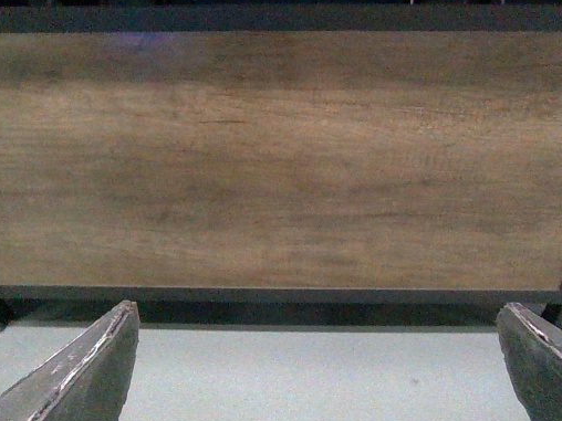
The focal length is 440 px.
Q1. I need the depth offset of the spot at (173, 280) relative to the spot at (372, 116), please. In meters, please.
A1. Looks like 0.151 m.

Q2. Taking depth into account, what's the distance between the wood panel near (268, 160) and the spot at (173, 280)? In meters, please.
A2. ~0.268 m

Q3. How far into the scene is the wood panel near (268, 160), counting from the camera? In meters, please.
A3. That's 0.603 m.

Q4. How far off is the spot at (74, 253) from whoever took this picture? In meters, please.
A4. Roughly 0.692 m from the viewpoint.

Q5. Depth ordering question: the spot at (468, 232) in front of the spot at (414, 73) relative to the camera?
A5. no

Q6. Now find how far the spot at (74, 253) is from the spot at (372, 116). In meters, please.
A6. Straight line: 0.498 m.

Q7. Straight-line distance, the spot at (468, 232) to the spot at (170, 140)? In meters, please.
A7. ~0.450 m

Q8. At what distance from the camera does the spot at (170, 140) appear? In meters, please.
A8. 0.591 m from the camera.

